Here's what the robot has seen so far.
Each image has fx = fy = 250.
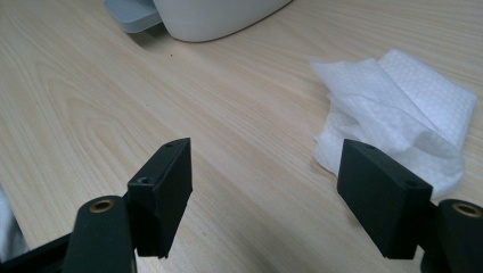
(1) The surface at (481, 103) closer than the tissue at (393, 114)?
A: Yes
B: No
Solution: B
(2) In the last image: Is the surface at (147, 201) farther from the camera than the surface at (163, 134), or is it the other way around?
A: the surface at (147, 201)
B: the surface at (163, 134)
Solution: B
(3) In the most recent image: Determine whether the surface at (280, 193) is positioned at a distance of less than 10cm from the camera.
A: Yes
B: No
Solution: B
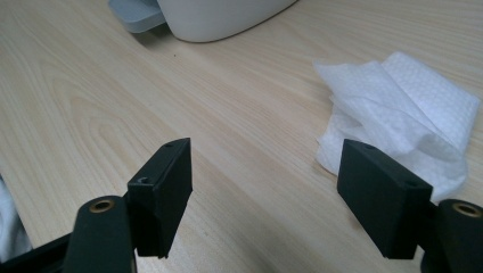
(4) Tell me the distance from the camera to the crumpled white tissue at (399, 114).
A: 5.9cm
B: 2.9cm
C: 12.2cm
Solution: C
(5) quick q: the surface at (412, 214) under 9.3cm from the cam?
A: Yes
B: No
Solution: A
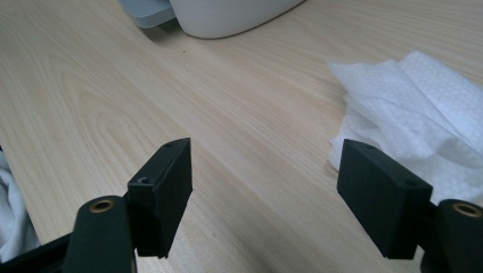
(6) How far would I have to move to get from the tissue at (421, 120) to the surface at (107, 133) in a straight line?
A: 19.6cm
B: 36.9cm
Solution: A
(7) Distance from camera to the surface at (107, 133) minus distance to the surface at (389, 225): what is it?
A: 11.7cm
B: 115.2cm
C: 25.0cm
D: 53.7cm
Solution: A
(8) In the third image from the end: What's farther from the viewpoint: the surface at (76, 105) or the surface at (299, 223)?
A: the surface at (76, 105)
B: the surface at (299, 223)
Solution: A
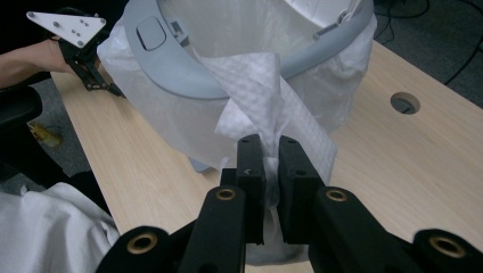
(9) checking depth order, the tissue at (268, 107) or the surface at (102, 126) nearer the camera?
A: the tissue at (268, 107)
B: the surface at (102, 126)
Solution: A
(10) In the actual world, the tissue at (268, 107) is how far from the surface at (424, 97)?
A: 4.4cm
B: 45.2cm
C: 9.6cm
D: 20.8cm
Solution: B
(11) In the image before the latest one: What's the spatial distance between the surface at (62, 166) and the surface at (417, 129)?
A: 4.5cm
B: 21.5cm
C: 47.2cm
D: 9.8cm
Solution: B
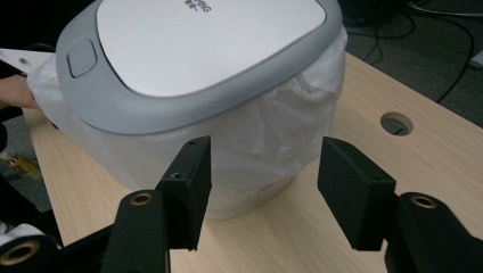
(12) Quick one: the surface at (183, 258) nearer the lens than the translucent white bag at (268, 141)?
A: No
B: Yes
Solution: A
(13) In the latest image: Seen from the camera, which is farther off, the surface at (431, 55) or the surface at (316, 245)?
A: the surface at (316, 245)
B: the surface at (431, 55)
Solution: B
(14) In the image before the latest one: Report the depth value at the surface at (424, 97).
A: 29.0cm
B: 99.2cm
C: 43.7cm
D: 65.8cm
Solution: C
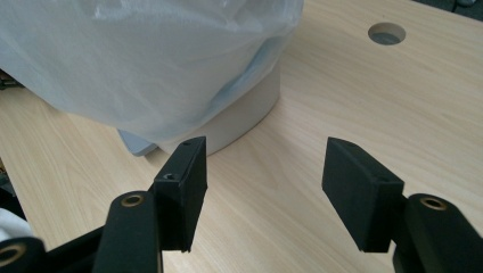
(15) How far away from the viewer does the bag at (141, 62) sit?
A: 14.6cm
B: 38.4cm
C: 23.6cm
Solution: A
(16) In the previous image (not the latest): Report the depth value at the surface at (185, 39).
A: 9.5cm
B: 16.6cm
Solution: B
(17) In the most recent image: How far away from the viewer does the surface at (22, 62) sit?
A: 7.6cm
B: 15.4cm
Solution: B
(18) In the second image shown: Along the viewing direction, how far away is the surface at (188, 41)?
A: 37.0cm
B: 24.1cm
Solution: B
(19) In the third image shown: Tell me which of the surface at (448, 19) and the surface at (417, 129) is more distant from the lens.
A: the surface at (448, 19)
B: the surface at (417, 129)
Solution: A
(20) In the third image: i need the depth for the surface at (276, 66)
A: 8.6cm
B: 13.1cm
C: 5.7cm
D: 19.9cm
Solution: D
